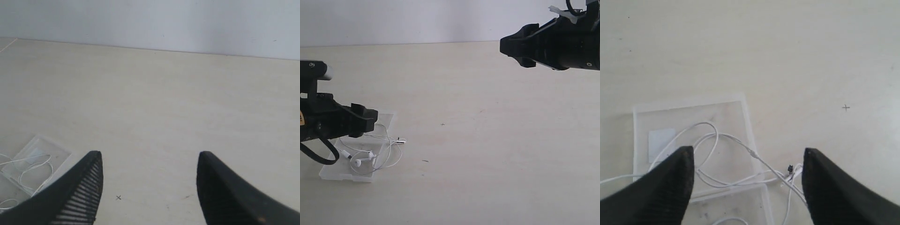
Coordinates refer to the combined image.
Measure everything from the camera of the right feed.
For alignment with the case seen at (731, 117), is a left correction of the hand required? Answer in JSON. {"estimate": true}
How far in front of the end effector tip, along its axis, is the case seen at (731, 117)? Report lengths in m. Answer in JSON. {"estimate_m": 0.128}
